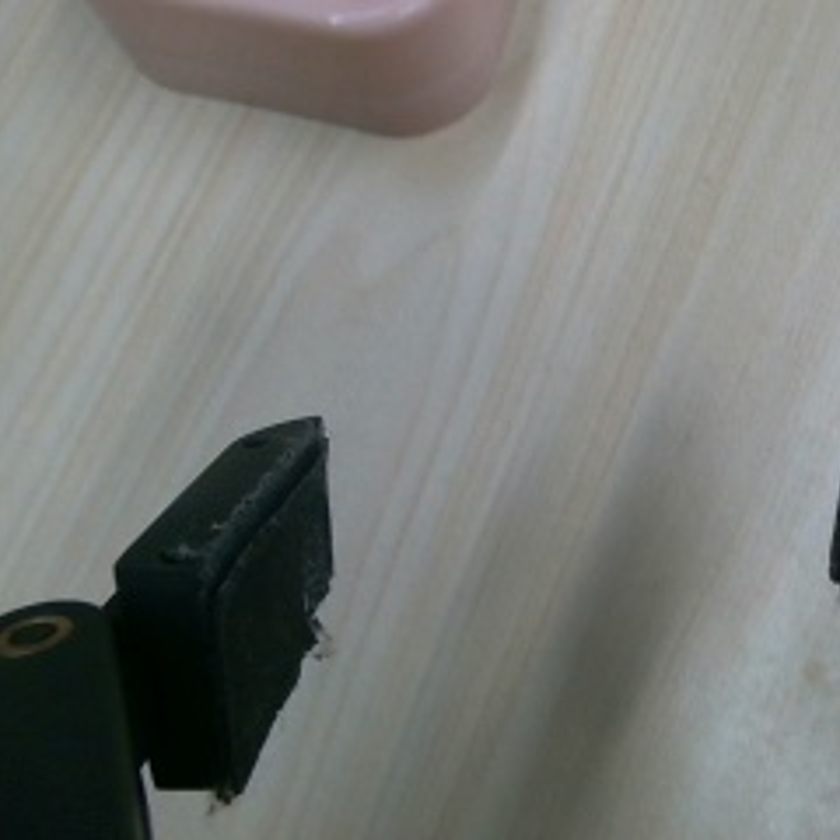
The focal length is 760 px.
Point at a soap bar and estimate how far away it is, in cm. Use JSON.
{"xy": [376, 64], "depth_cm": 13.8}
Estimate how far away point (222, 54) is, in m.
0.15
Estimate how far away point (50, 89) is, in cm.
16.9
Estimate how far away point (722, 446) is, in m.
0.15
